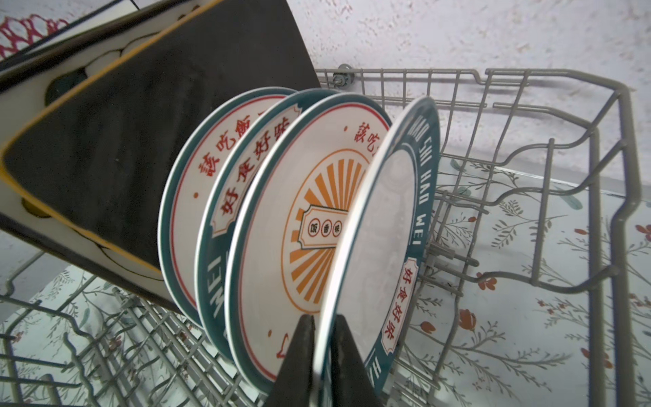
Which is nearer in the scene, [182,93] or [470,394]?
[182,93]

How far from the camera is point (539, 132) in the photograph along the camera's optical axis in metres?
0.27

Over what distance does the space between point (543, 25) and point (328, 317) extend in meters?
0.32

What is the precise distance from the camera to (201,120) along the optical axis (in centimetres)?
15.5

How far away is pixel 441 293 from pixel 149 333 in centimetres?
30.4

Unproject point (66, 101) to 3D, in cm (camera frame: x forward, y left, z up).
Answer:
(10.5, 11.9, 4.2)

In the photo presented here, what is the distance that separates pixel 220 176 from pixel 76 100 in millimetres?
82

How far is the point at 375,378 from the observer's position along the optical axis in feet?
0.52

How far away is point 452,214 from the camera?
252 millimetres

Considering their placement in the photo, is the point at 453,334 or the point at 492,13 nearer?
the point at 453,334

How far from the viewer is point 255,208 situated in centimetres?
9.4

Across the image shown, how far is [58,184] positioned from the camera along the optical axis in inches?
4.25

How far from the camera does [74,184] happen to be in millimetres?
112

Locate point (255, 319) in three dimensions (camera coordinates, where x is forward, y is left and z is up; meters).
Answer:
(0.109, 0.033, -0.054)

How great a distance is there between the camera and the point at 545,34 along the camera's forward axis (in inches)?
8.63

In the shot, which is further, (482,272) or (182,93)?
(482,272)

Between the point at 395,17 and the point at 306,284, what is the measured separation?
1.001 ft
